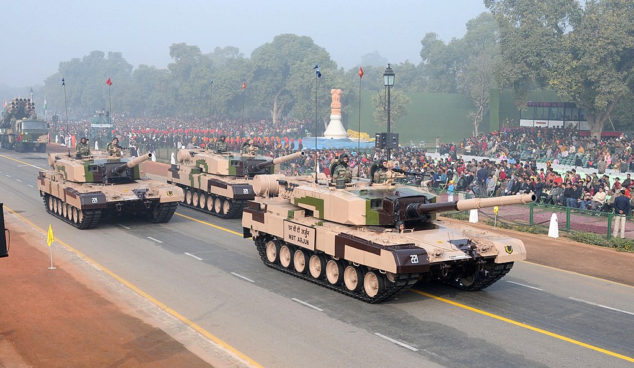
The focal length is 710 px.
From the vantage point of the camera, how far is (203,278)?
18969mm

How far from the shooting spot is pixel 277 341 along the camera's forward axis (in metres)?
13.9

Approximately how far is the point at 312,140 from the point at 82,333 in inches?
1767

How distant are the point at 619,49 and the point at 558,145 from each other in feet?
23.3

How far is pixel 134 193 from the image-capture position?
1035 inches

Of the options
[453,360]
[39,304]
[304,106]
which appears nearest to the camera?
[453,360]

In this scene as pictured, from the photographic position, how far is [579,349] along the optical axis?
13477mm

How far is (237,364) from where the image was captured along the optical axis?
12555 mm

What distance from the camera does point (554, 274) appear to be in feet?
65.5

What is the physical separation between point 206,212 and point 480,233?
16.1 meters

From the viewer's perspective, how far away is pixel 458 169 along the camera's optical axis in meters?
34.1

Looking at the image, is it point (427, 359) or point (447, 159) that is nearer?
point (427, 359)

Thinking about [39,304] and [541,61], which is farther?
[541,61]

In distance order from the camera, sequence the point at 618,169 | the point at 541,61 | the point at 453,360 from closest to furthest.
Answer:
1. the point at 453,360
2. the point at 618,169
3. the point at 541,61

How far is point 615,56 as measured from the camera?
45188 mm

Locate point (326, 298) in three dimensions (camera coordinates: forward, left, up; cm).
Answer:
(1706, -22, -278)

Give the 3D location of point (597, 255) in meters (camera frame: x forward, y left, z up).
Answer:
(22.38, -8.89, -2.27)

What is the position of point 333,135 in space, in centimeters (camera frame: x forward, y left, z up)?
(6319, -144, 435)

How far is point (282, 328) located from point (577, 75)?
37.9 m

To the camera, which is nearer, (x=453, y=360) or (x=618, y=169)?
(x=453, y=360)

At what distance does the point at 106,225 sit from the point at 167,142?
34.3m

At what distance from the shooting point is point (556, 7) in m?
50.8

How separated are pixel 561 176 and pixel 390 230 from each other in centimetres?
1943
